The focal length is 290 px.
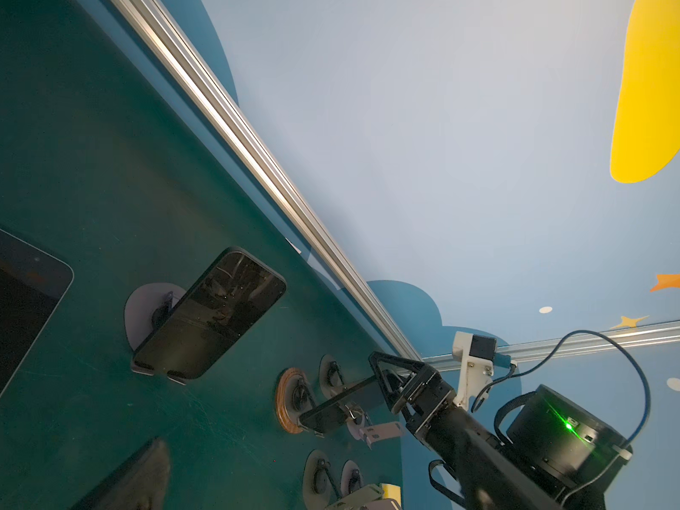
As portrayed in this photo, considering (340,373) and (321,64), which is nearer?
(321,64)

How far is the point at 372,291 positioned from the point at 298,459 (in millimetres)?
336

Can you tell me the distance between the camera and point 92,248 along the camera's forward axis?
24.9 centimetres

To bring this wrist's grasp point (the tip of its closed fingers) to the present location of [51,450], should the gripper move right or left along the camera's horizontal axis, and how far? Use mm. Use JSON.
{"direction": "left", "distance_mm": 208}

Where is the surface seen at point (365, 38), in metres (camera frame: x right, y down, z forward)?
(0.026, -0.228, 0.351)

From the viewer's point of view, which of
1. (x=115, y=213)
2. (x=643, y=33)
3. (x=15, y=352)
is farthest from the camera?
(x=643, y=33)

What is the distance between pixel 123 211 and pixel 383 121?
0.338m

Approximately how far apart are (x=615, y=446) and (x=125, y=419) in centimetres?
41.6

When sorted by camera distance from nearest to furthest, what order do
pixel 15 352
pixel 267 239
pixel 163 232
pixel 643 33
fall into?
1. pixel 15 352
2. pixel 163 232
3. pixel 643 33
4. pixel 267 239

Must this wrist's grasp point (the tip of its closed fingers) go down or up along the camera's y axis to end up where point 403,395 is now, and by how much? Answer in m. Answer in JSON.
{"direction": "down", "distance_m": 0.080}

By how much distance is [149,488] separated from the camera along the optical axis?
6.8cm

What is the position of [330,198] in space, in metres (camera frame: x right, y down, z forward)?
(-0.020, -0.087, 0.501)

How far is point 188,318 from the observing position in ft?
0.757

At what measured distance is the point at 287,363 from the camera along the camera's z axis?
0.451 m

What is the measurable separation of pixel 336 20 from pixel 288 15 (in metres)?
0.053

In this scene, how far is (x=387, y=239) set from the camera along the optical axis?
1.845 feet

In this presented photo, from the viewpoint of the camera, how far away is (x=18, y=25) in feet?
0.837

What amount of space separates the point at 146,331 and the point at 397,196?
40.3 cm

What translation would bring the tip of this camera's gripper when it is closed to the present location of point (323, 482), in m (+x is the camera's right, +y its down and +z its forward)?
(-0.017, 0.287, 0.347)

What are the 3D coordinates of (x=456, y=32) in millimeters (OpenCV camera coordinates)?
(124, -225, 350)

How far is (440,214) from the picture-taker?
1.714 ft

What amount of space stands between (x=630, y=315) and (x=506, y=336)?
24.1 cm

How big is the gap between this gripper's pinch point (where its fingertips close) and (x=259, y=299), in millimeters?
175

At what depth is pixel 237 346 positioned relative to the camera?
36.9 cm

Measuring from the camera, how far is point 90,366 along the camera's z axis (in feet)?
0.721

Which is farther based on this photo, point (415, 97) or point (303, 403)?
point (303, 403)
